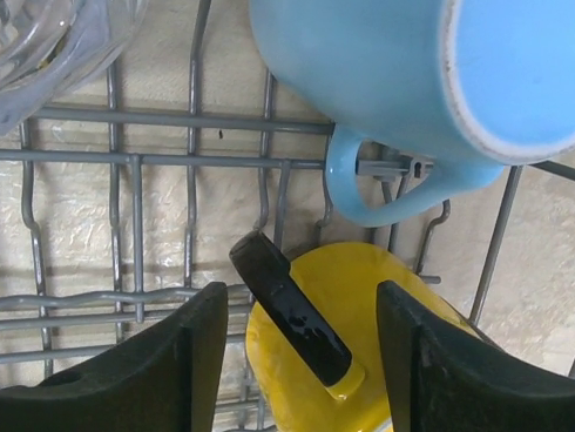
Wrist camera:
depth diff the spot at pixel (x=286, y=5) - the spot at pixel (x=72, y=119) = -0.04 m
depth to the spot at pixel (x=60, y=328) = 0.20 m
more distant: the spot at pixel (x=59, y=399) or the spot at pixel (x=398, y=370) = the spot at pixel (x=398, y=370)
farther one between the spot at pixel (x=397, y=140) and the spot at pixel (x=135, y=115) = the spot at pixel (x=135, y=115)
